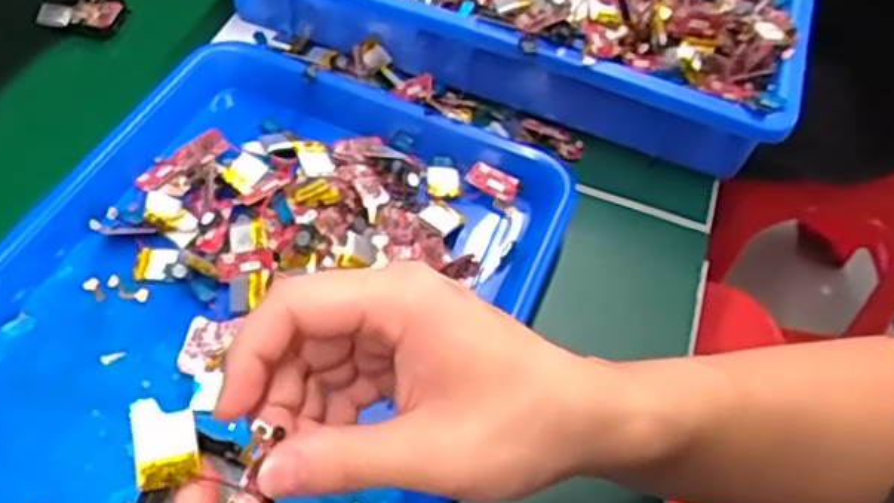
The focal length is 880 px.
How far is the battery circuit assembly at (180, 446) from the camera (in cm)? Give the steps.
Edges: (132, 445), (277, 442)
Real size ~ 4.5 cm
Apparent size = sqrt((277 - 132)**2 + (445 - 442)**2) = 145 px
Distance from the camera = focal length * real size / apparent size = 880 * 4.5 / 145 = 27.3 cm
